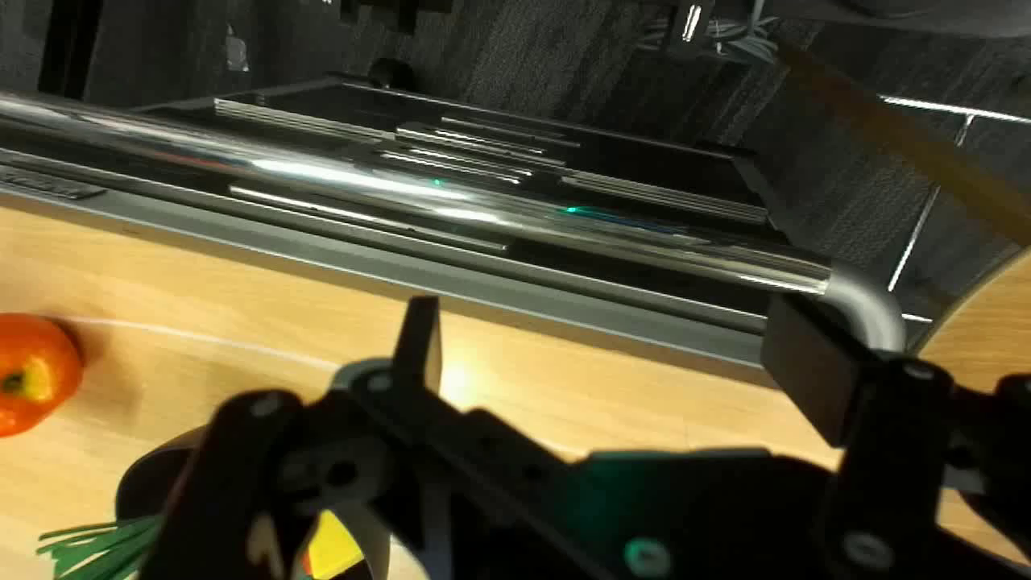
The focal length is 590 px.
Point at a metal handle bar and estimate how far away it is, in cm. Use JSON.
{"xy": [482, 206], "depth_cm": 31.9}
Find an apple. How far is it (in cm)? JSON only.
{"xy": [36, 378], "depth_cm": 35.4}
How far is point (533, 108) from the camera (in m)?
1.021
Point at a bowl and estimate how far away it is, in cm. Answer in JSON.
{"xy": [150, 480], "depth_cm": 35.9}
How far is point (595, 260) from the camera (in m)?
0.341
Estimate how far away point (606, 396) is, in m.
0.325
